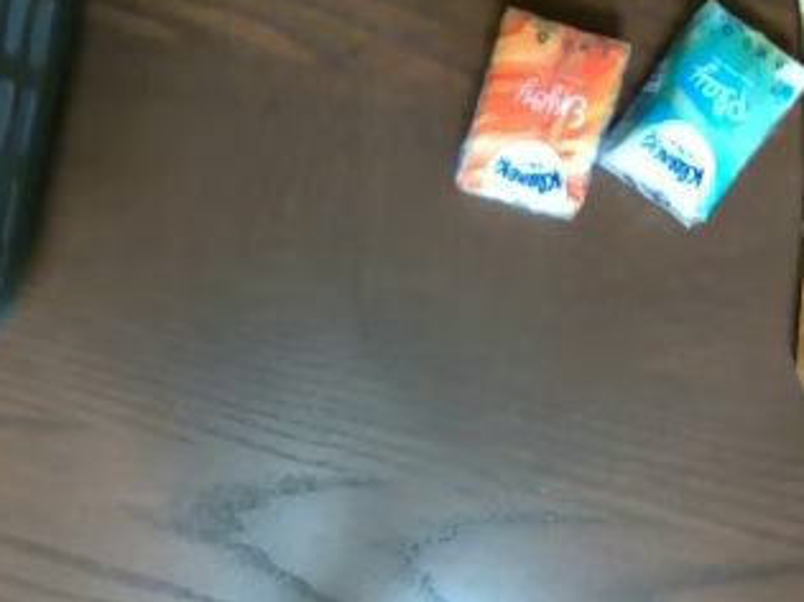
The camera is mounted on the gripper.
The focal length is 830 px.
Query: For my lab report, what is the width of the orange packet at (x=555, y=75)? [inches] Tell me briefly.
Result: Something like 2.0 in.
